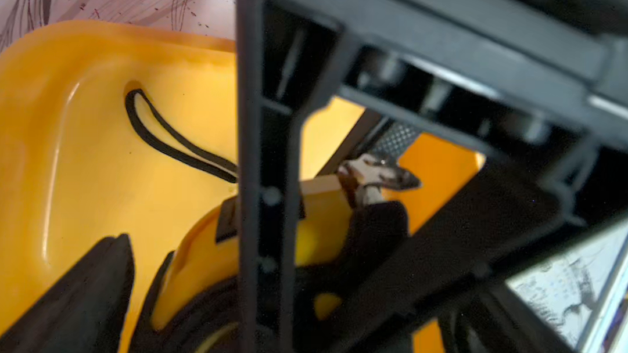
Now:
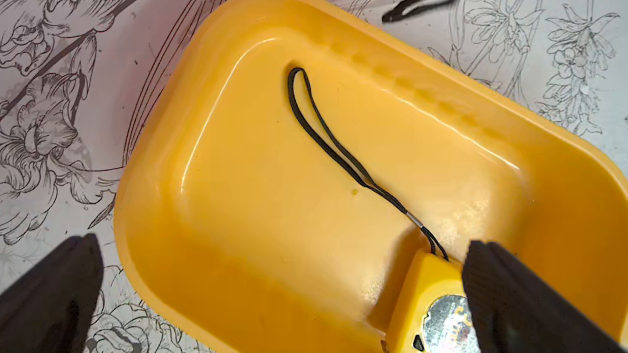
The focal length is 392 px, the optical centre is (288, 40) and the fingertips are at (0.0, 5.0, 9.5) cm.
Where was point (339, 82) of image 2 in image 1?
[183, 88]
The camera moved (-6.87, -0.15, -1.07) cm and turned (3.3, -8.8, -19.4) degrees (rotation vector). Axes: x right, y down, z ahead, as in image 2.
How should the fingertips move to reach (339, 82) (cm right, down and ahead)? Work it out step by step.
In image 1: (183, 88)
Lens distortion: small
With the camera's turn undone = (183, 88) rotated by (-3.3, 8.8, 19.4) degrees = (231, 82)
Disparity in x = 231 - 339 = -108 px
Pixels from centre = 231 - 288 = -57 px
Depth = (focal length * move right - pixels from centre * move ahead) / disparity = (392 * (-6.87) - (-57) * (-1.07)) / (-108) = (-2693.04 - 60.99) / (-108) = -2754.03 / (-108) = 25.5 cm
Right of the camera ~ 3.4 cm
Down from the camera ~ 2.6 cm
Offset = (right, down, depth) - fingertips = (3.4, 2.6, 25.5) - (0.0, 5.0, 9.5) = (3.4, -2.4, 16.0) cm
Would closing now pinch that exact spot? no
